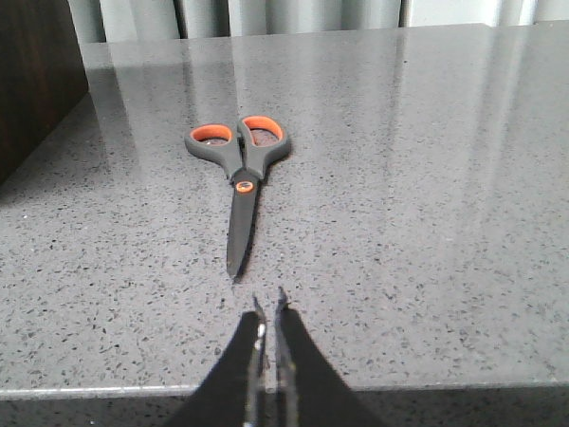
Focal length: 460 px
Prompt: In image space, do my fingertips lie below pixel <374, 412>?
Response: No

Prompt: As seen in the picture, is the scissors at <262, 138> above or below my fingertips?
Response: Above

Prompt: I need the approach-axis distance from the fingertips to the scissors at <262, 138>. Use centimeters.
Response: Approximately 27.2 centimeters

